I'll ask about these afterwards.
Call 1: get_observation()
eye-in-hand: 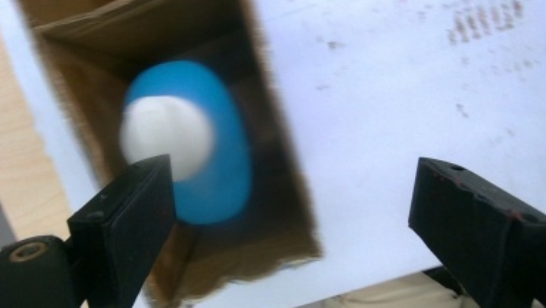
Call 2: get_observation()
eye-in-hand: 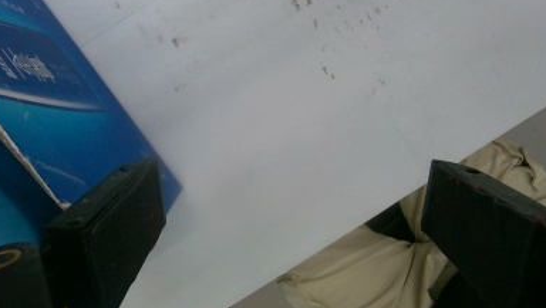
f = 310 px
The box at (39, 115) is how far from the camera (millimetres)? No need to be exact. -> 149 millimetres.
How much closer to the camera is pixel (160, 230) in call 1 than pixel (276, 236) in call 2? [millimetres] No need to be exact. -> 240 millimetres.
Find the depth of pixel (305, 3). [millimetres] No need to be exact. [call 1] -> 293 millimetres.
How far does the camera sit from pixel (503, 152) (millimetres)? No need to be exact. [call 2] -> 464 millimetres.
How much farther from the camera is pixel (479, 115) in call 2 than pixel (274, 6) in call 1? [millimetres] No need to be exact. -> 52 millimetres.
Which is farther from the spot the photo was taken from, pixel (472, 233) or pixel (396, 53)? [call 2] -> Pixel (396, 53).
